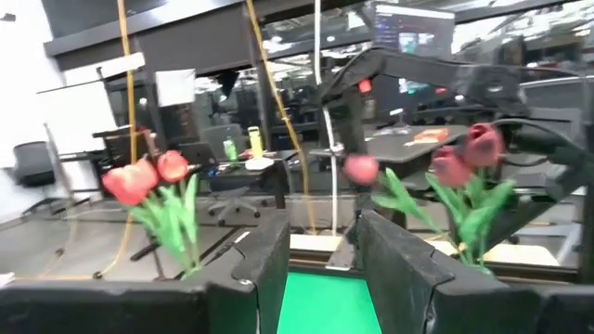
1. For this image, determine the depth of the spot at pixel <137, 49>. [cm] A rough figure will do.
359 cm
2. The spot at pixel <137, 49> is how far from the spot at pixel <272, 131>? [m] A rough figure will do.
1.89 m
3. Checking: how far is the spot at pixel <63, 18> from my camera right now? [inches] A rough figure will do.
149 in
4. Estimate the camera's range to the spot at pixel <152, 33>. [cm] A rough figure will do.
350 cm
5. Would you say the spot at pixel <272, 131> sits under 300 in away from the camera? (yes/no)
yes
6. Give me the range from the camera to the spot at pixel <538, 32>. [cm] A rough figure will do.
288 cm
